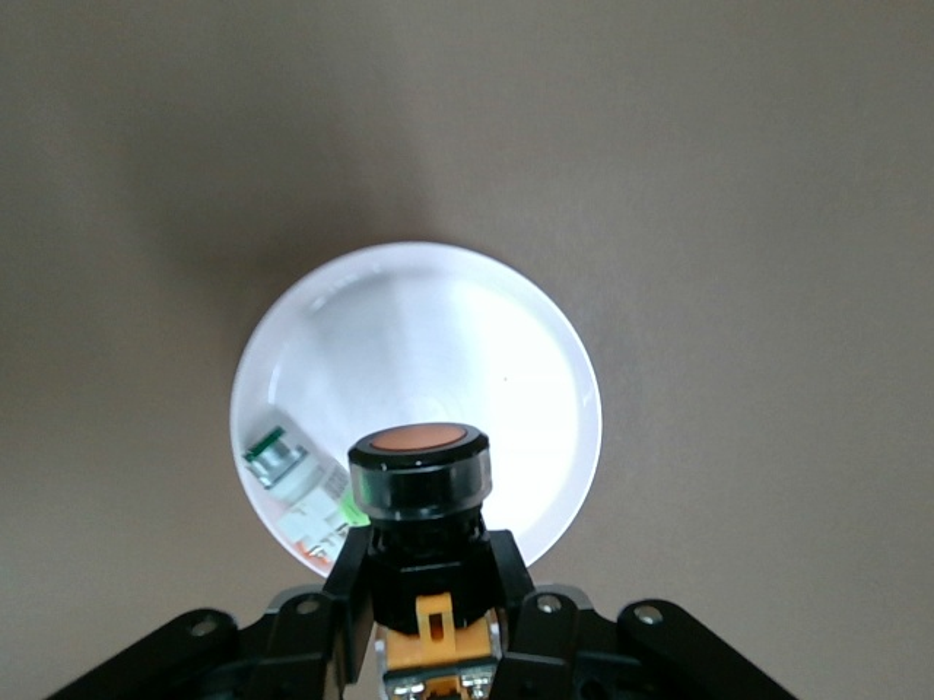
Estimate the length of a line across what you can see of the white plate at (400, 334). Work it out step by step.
Physical span ≈ 18.3 cm
Edges: (231, 416), (598, 395)
Span in the image = √((598 − 231)² + (416 − 395)²) = 368 px
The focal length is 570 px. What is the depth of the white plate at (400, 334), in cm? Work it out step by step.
Distance = focal length × physical span / span in the image = 570 × 18.3 / 368 = 28.3 cm
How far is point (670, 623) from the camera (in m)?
0.107
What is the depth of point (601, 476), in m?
0.307
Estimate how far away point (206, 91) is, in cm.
27.2
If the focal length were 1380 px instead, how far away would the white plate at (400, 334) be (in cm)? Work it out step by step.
Distance = focal length × physical span / span in the image = 1380 × 18.3 / 368 = 68.6 cm
